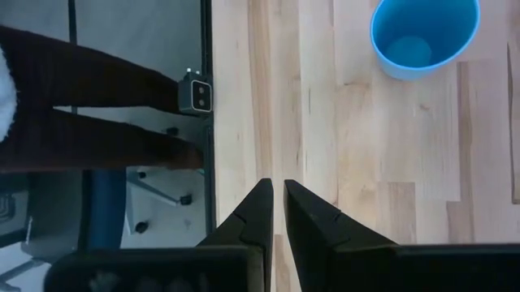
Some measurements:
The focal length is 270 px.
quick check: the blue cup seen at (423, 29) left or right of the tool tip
Right.

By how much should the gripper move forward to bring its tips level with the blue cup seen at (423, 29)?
8.7 in.

